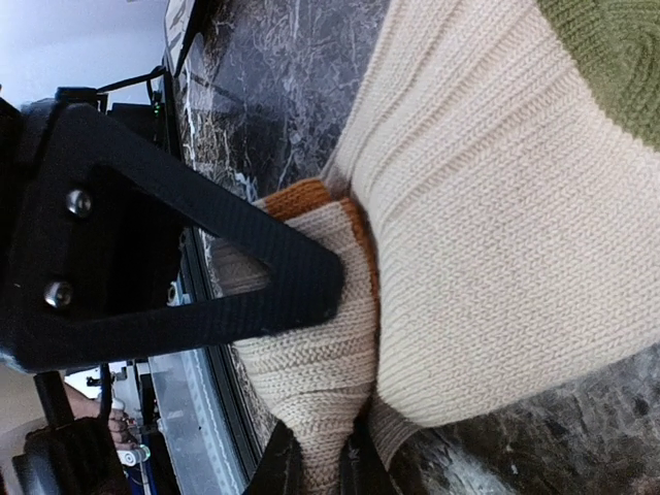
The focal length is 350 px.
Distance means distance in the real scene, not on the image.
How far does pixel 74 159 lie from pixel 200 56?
232 mm

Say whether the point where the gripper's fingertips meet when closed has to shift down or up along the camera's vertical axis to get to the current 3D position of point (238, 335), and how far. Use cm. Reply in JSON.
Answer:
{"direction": "up", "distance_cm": 3.3}

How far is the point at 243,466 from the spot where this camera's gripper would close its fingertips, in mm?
143

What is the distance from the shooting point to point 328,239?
85 mm

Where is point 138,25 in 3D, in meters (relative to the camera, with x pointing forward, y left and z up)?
(0.417, 0.278, 0.341)

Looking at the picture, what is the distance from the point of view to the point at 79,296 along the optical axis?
71mm

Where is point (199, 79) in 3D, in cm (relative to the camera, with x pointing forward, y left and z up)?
(24.8, 9.6, 13.3)

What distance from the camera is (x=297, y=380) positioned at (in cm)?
7.9

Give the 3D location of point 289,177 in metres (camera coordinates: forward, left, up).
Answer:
(0.129, 0.012, 0.026)

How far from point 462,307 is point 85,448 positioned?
0.390ft

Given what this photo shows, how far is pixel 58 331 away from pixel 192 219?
42 millimetres

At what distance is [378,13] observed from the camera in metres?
0.085

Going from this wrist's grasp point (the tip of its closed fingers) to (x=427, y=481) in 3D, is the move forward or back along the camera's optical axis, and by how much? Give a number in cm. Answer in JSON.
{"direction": "back", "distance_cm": 1.8}

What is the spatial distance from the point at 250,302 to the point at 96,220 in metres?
0.045

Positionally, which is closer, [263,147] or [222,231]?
[222,231]

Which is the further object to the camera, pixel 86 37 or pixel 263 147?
pixel 86 37

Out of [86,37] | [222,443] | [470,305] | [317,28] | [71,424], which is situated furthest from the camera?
[86,37]

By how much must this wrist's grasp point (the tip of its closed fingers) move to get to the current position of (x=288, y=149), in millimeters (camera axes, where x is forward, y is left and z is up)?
(36, 12, 89)

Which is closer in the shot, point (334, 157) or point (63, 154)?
point (63, 154)

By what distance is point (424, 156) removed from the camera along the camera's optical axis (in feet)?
0.222

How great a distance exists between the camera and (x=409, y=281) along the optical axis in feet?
0.235

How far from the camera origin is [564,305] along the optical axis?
46mm

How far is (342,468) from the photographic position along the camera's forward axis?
6.5 centimetres

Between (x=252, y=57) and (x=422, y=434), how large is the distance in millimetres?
177

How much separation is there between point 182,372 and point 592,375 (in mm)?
334

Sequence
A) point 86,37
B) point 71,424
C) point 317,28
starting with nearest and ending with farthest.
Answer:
point 71,424 → point 317,28 → point 86,37

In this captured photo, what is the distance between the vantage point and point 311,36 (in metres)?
0.114
